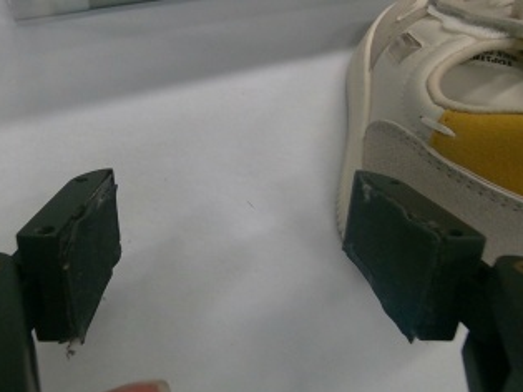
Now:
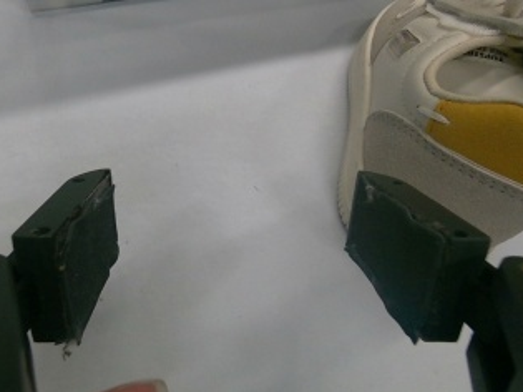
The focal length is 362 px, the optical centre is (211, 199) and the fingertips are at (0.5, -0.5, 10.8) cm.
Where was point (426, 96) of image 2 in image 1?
[429, 106]
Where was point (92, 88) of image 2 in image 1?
[78, 98]
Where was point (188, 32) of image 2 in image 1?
[179, 39]
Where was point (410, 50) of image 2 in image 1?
[412, 55]
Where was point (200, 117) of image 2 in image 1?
[191, 127]
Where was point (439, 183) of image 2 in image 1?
[445, 200]
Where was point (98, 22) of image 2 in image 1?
[85, 30]
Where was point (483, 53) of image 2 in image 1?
[490, 57]
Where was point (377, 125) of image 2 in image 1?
[377, 136]
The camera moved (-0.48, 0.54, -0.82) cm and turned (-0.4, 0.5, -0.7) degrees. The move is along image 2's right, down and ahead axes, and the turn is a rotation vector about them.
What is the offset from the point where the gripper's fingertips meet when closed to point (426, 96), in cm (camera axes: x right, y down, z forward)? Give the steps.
Match in image 1: (429, 106)
Lens distortion: small
With the camera's turn undone = (429, 106) rotated by (0.4, -0.5, 0.7) degrees = (426, 106)
Parallax in y = 106 − 96 = 10 px
Pixels from centre = 106 − 199 = -93 px
Depth = (focal length × move down − pixels from centre × move ahead) ÷ parallax = (362 × 0.54 − (-93) × (-0.82)) ÷ 10 = (195.48 − 76.26) ÷ 10 = 119.22 ÷ 10 = 11.9 cm
Right of the camera = (x − centre x) × depth ÷ focal length = (426 − 211) × 11.9 ÷ 362 = 7.1 cm
Down from the camera = (y − centre y) × depth ÷ focal length = (96 − 199) × 11.9 ÷ 362 = -3.4 cm
From the fingertips = (right, down, depth) − fingertips = (7.1, -3.4, 11.9) − (0.5, -0.5, 10.8) = (6.6, -2.9, 1.1) cm
Would the fingertips close on that exact spot? no
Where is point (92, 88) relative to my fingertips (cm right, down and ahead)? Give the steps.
Match in image 1: (78, 98)
Lens distortion: small
With the camera's turn undone = (78, 98) rotated by (0.4, -0.5, 0.7) degrees = (75, 93)
Parallax in x = 75 − 92 = -17 px
Pixels from centre = 75 − 211 = -136 px
Depth = (focal length × move right − pixels from centre × move ahead) ÷ parallax = (362 × (-0.48) − (-136) × (-0.82)) ÷ (-17) = (-173.76 − 111.52) ÷ (-17) = -285.28 ÷ (-17) = 16.8 cm
Right of the camera = (x − centre x) × depth ÷ focal length = (92 − 211) × 16.8 ÷ 362 = -5.5 cm
Down from the camera = (y − centre y) × depth ÷ focal length = (88 − 199) × 16.8 ÷ 362 = -5.2 cm
From the fingertips = (right, down, depth) − fingertips = (-5.5, -5.2, 16.8) − (0.5, -0.5, 10.8) = (-6.0, -4.7, 6.0) cm
Would the fingertips close on that exact spot? no
